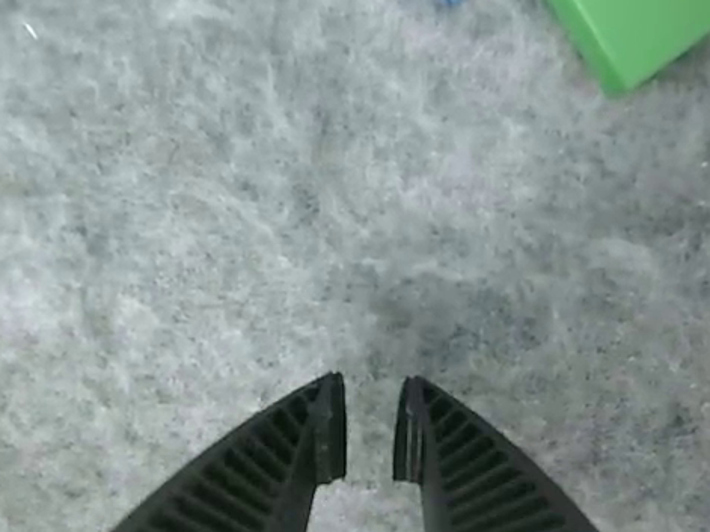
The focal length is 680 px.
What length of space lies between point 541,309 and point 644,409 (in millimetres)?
31

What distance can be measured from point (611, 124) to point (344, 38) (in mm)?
54

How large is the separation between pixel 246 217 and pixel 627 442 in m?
0.091

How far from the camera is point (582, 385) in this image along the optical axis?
137 millimetres

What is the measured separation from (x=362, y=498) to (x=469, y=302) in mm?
46

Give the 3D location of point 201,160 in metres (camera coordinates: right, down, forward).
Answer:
(-0.029, -0.020, 0.132)

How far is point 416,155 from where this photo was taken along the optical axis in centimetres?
13.3

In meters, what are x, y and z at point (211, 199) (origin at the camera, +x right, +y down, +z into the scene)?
(-0.027, -0.013, 0.133)

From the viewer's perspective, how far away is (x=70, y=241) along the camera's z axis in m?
0.134

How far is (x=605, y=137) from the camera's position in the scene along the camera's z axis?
13.2cm

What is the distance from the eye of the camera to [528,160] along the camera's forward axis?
0.436ft

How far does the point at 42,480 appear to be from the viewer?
0.456ft

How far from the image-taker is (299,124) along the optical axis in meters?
0.131

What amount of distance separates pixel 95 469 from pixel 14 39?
0.083 metres

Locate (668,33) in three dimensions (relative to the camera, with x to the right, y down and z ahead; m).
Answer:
(0.056, -0.042, 0.121)

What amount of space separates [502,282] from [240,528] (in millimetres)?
72

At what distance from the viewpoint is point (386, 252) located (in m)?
0.134

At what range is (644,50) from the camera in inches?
4.78
